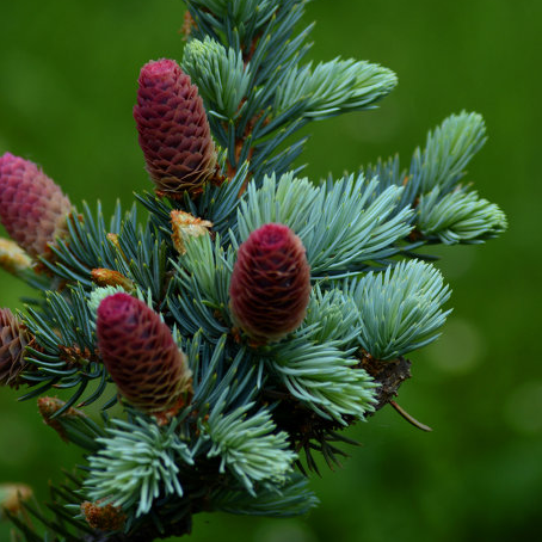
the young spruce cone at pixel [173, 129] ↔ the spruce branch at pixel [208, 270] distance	46 millimetres.
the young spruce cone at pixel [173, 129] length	43 millimetres.
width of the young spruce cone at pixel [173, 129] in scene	22 millimetres.
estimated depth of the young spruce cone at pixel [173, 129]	471 millimetres.
